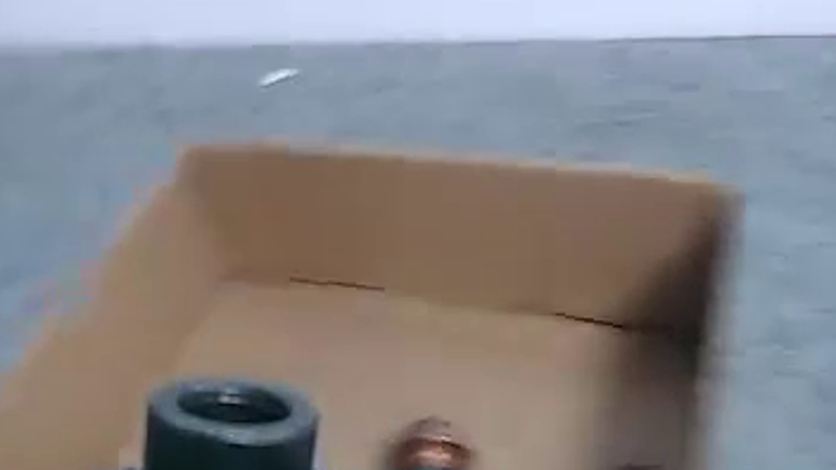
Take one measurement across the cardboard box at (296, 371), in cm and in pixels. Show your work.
Real size ≈ 16.8 cm
Edges: (44, 331), (705, 438)
Apparent size = √((705 - 44)² + (438 - 331)²) = 670 px
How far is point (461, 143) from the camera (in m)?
0.397
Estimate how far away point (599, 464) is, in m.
0.267
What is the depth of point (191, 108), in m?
0.453
